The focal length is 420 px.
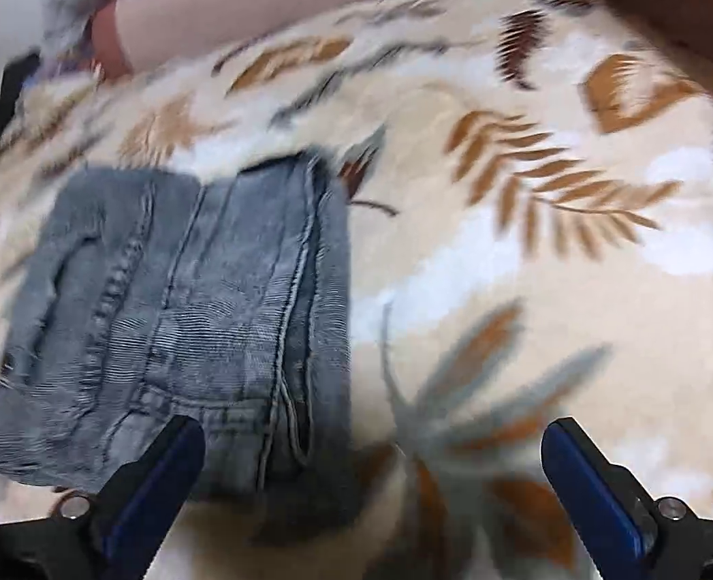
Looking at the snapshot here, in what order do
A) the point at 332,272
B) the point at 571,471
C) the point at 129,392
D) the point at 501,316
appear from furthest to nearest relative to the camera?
the point at 332,272 → the point at 501,316 → the point at 129,392 → the point at 571,471

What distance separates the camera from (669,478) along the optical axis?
0.419 ft

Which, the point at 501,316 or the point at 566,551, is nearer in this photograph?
the point at 566,551

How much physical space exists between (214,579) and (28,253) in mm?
344

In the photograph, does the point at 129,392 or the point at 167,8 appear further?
the point at 167,8

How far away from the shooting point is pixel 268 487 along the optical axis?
0.145 meters

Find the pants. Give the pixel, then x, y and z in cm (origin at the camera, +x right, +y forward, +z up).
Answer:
(186,322), at (-7.7, 17.8, -1.4)

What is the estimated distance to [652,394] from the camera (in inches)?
5.78

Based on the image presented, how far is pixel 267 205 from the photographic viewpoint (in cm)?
21.5

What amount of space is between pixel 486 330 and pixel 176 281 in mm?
148

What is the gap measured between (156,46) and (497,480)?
78.0 cm

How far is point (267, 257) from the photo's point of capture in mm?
197

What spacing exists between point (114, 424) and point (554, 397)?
0.184 meters

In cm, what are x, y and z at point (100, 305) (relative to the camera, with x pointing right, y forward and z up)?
(-12.9, 18.3, -0.7)

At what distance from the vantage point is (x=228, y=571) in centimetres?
14.9

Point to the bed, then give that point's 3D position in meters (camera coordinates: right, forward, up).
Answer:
[601,253], at (0.128, 0.193, 0.020)

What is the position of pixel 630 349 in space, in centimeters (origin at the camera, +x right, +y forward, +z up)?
(12.4, 16.0, -2.7)

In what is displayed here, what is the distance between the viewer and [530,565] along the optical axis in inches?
5.07

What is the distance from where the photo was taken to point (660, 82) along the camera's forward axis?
26.7 centimetres
